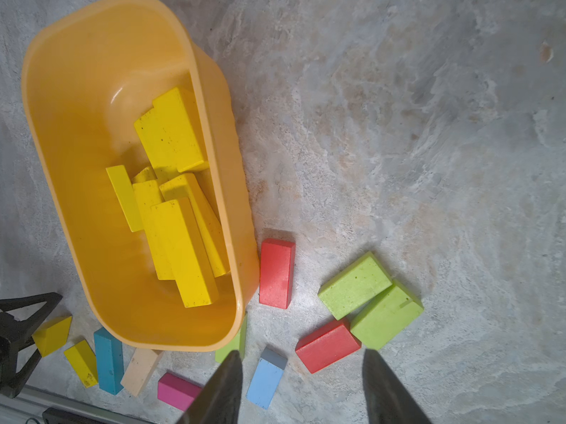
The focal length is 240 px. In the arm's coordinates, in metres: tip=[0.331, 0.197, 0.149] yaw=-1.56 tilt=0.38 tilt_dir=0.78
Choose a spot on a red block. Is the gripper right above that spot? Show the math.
Red block: pixel (329, 343)
Spot straight below the gripper: (344, 250)
Gap right in the picture: about -0.009 m
Gap up in the picture: about -0.083 m
Picture right, in the arm's axes = (cos(yaw), sin(yaw)) = (cos(-1.56), sin(-1.56)) = (0.011, -1.000)
Picture up, in the arm's axes = (-sin(yaw), cos(yaw)) = (1.000, 0.011)
Move = gap right * picture right + gap up * picture up = -0.009 * (0.011, -1.000) + (-0.083) * (1.000, 0.011) = (-0.083, 0.008) m
Goal = tip + move = (0.331, 0.197) + (-0.083, 0.008) = (0.248, 0.205) m
Distance to move = sqrt((-0.083)^2 + 0.008^2) = 0.083 m
Lined up (within 0.02 m)? 0.083 >= 0.02, so no
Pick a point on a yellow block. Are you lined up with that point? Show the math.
Yellow block: pixel (174, 216)
Spot straight below the gripper: (344, 250)
Gap right in the picture: about -0.137 m
Gap up in the picture: about 0.032 m
Picture right, in the arm's axes = (cos(yaw), sin(yaw)) = (cos(-1.56), sin(-1.56)) = (0.011, -1.000)
Picture up, in the arm's axes = (-sin(yaw), cos(yaw)) = (1.000, 0.011)
Move = gap right * picture right + gap up * picture up = -0.137 * (0.011, -1.000) + 0.032 * (1.000, 0.011) = (0.030, 0.137) m
Goal = tip + move = (0.331, 0.197) + (0.030, 0.137) = (0.361, 0.334) m
Distance to move = sqrt(0.030^2 + 0.137^2) = 0.140 m
Lined up (within 0.02 m)? 0.140 >= 0.02, so no
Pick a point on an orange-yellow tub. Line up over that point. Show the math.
Orange-yellow tub: pixel (117, 53)
Spot straight below the gripper: (344, 250)
Gap right in the picture: about -0.187 m
Gap up in the picture: about 0.157 m
Picture right, in the arm's axes = (cos(yaw), sin(yaw)) = (cos(-1.56), sin(-1.56)) = (0.011, -1.000)
Picture up, in the arm's axes = (-sin(yaw), cos(yaw)) = (1.000, 0.011)
Move = gap right * picture right + gap up * picture up = -0.187 * (0.011, -1.000) + 0.157 * (1.000, 0.011) = (0.155, 0.189) m
Goal = tip + move = (0.331, 0.197) + (0.155, 0.189) = (0.486, 0.386) m
Distance to move = sqrt(0.155^2 + 0.189^2) = 0.244 m
Lined up to begin with (within 0.02 m)? 0.244 >= 0.02, so no
